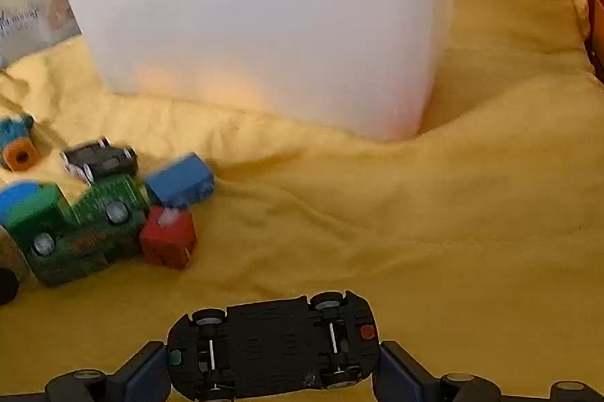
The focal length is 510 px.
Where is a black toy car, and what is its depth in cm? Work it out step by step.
Position in the image: (273, 350)
Endpoints: (266, 301), (279, 395)
Size in the image = sqrt((279 - 266)**2 + (395 - 301)**2) = 95 px
Physical size ~ 2.7 cm
Depth = focal length * physical size / size in the image = 510 * 2.7 / 95 = 14.5 cm
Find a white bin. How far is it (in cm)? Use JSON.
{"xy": [266, 3], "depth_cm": 24.7}
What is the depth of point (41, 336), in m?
0.215
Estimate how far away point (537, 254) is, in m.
0.213
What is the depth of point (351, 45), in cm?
25.0
